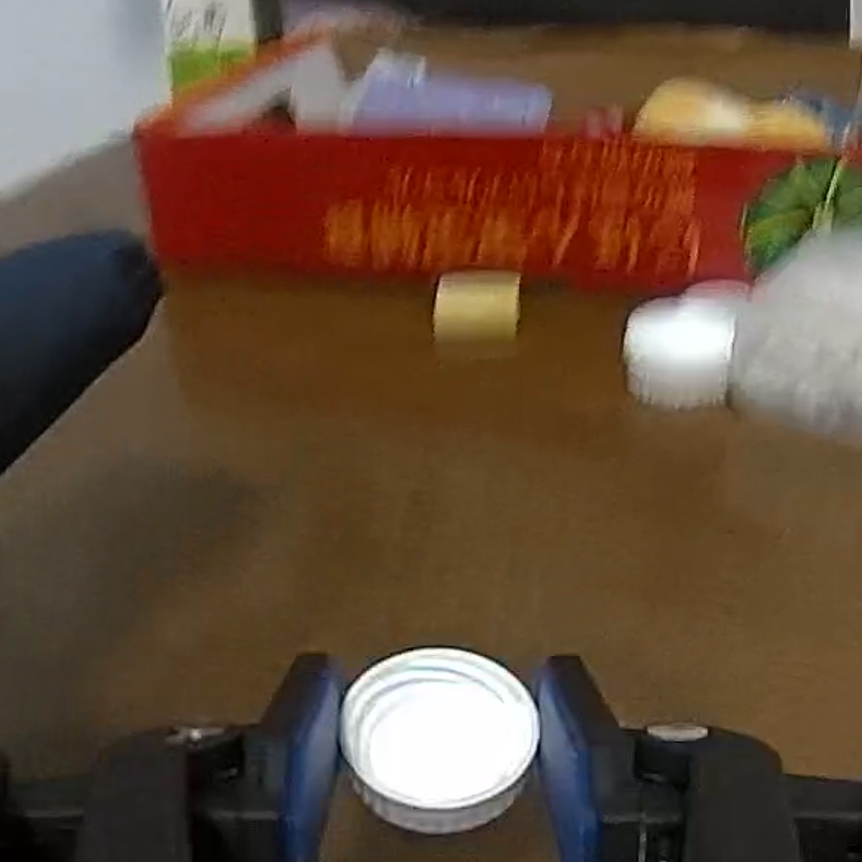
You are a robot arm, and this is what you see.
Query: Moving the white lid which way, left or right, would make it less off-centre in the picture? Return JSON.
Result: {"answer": "left"}
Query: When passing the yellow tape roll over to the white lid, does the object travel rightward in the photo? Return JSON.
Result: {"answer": "yes"}
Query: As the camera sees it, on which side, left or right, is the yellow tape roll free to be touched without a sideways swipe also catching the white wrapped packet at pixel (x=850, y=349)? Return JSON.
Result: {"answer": "left"}
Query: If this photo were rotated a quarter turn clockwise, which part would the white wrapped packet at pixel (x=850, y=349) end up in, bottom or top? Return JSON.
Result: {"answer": "bottom"}
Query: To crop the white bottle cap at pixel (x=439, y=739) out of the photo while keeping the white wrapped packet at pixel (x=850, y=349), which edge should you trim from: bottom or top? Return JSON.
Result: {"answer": "bottom"}
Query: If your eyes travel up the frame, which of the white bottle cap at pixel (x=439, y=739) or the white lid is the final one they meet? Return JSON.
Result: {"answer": "the white lid"}
